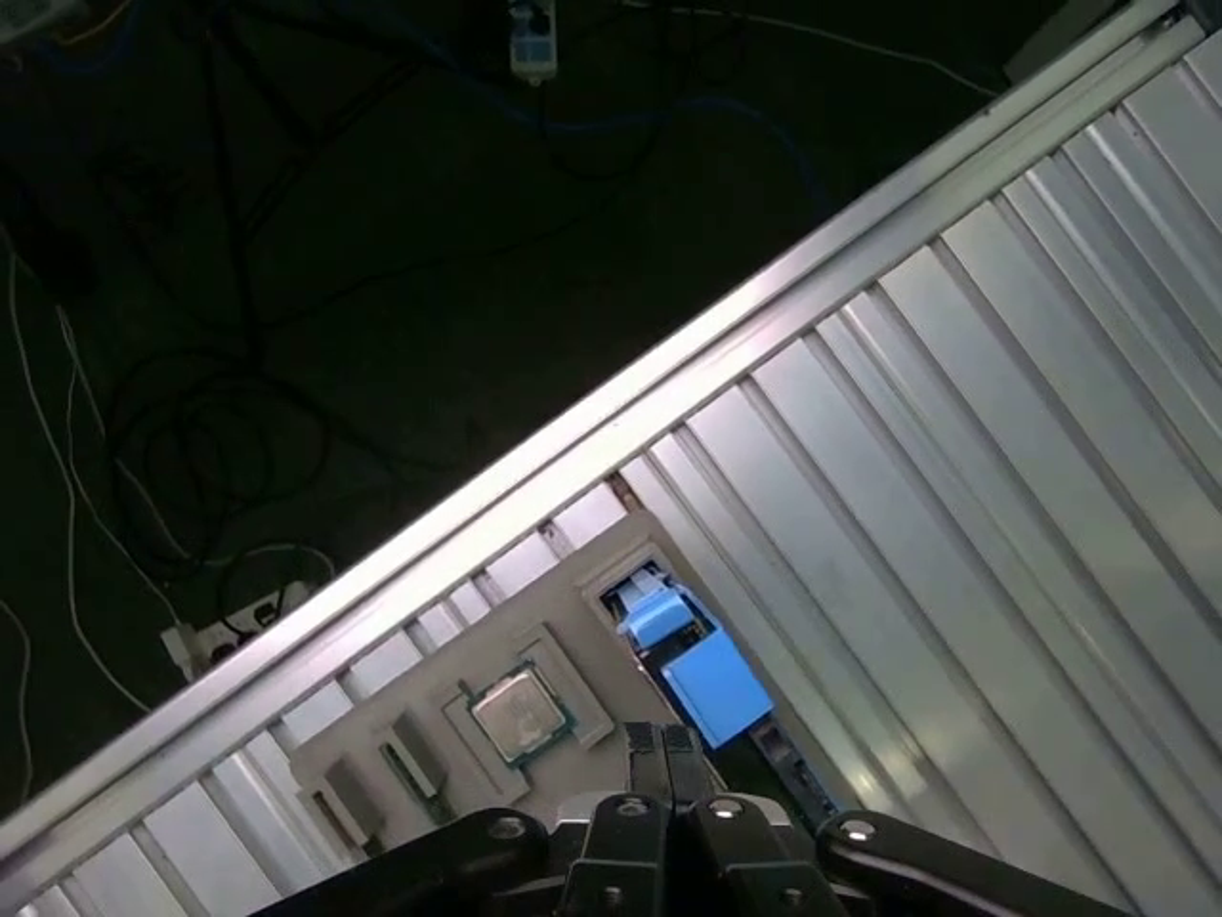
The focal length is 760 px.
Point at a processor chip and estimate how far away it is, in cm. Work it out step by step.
Location: (520, 715)
Edge pixels: (497, 682), (540, 748)
Span in the image = sqrt((540 - 497)^2 + (748 - 682)^2) = 79 px
True span: about 3.6 cm
Distance from the camera = focal length * true span / span in the image = 760 * 3.6 / 79 = 34.6 cm
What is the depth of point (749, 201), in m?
1.217
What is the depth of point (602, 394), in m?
0.367
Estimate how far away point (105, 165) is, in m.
1.182
